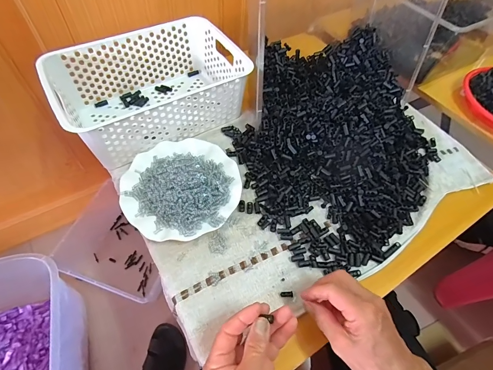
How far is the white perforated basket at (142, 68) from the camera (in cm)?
51.3
